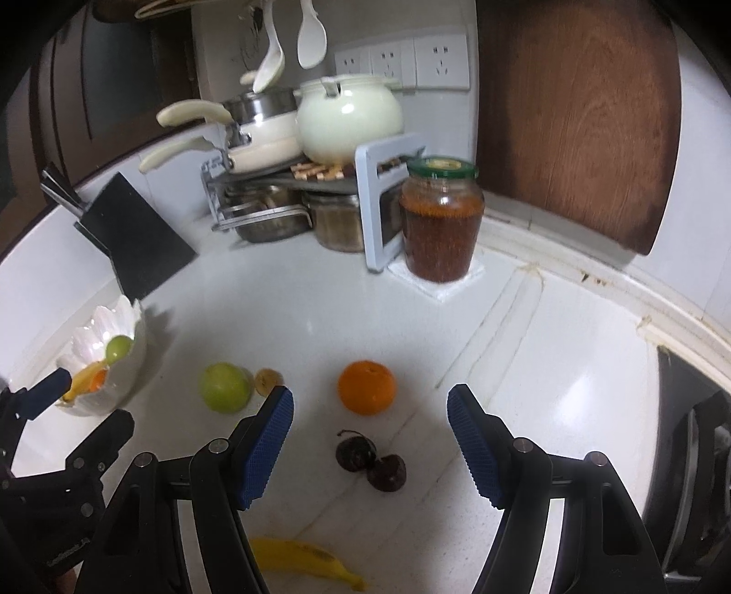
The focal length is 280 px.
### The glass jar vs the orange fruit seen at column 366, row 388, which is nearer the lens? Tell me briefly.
The orange fruit, by the look of it.

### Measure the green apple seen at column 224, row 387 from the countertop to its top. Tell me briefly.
It's 4.2 cm tall.

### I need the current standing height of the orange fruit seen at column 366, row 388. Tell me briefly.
It stands 3.7 cm high.

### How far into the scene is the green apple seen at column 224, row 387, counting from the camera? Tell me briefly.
Looks like 21.6 cm.

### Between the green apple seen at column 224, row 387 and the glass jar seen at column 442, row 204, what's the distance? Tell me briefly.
27.7 cm

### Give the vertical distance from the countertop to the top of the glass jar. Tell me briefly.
Its top is 14.5 cm up.

